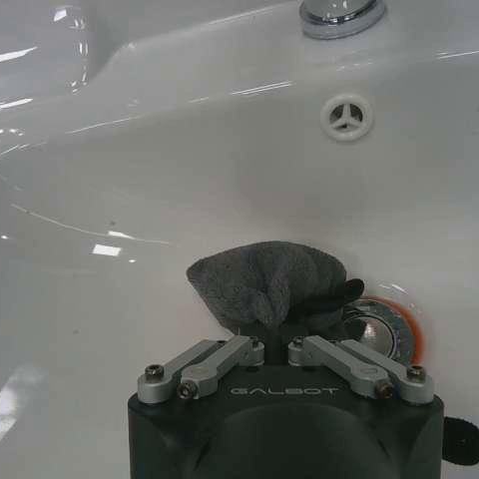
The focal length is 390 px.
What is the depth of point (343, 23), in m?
0.22
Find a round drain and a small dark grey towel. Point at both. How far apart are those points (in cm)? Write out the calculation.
Round drain: at (346, 115), depth ≈ 21.2 cm
Small dark grey towel: at (259, 281), depth ≈ 21.6 cm
Difference in the image plane ≈ 10.3 cm
Depth difference = 21.6 - 21.2 = 0.4 cm
Distance = √(difference in the image plane² + depth difference²) = √(10.3² + 0.4²) = 10.3 cm
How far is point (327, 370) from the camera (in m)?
0.14
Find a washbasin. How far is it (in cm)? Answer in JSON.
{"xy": [167, 145], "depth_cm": 24.6}
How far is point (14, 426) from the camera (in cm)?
25.6
